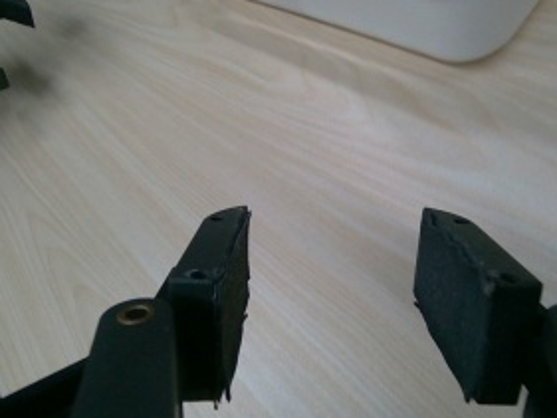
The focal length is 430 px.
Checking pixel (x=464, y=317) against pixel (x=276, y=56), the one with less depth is pixel (x=464, y=317).
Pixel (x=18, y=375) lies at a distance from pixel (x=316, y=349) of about 0.174 metres.
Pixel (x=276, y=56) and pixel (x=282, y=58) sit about 0.005 metres from each other.
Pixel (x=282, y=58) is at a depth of 0.246 metres.
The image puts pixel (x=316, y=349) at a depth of 0.171 metres.
